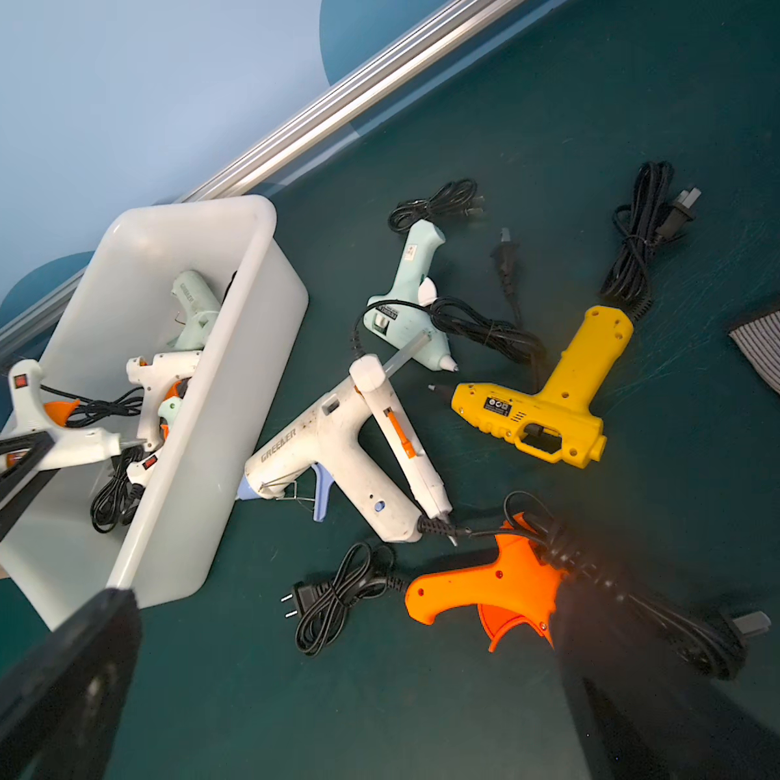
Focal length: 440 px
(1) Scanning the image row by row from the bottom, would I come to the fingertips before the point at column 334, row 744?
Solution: No
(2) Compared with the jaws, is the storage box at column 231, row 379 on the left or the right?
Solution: Left
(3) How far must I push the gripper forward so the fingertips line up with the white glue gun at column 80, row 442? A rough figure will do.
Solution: 26 cm
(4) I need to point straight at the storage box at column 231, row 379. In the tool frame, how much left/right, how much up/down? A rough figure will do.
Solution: Left 10 cm and down 11 cm
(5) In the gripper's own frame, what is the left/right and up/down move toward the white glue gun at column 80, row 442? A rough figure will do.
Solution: Left 23 cm and down 14 cm
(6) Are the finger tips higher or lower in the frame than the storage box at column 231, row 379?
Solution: Lower
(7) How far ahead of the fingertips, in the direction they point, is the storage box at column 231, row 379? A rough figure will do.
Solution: 31 cm
